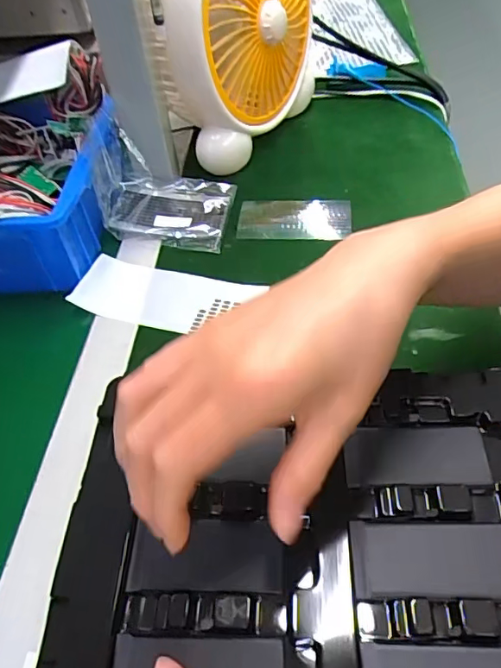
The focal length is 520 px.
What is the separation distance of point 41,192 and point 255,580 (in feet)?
1.186

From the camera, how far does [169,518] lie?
0.207m

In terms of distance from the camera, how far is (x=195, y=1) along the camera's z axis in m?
0.443

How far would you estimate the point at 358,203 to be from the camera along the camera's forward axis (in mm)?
530

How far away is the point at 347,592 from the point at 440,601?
0.043 m

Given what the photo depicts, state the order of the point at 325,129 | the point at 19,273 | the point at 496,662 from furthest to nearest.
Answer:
the point at 325,129 > the point at 19,273 > the point at 496,662

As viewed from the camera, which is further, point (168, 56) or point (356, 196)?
point (356, 196)

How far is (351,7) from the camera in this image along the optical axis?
824mm

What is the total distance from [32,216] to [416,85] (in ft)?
1.579

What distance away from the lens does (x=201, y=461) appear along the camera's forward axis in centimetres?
19.8

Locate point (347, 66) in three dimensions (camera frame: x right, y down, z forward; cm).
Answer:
(12.4, -34.3, 66.6)

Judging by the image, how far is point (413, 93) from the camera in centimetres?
63.0

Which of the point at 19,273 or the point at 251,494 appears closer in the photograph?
the point at 251,494

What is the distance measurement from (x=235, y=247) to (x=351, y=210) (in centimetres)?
13.2

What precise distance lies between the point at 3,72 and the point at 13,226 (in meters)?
0.194

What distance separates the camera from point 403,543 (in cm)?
26.1

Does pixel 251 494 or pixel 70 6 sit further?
pixel 70 6

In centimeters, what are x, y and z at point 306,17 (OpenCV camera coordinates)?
(6.1, -34.7, 57.2)

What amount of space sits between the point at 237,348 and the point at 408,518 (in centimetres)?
14.1

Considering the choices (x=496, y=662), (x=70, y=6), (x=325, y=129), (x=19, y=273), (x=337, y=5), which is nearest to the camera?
(x=496, y=662)

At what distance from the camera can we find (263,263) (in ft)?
1.540

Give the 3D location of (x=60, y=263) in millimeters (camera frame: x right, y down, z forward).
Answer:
(-161, -60, 443)

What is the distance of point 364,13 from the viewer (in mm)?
813
